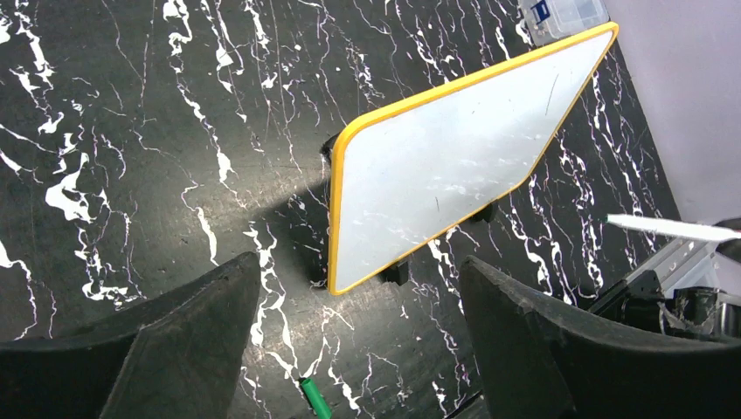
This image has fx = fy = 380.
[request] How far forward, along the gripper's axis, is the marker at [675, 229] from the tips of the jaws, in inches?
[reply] 2.5 in.
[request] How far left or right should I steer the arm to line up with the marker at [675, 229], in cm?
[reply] Right: 20.4 cm.
